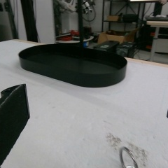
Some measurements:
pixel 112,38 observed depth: 2.47 meters
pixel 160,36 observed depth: 2.09 meters
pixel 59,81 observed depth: 0.32 meters
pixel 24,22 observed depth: 1.38 meters
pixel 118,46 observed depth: 1.72 meters
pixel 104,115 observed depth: 0.23 meters
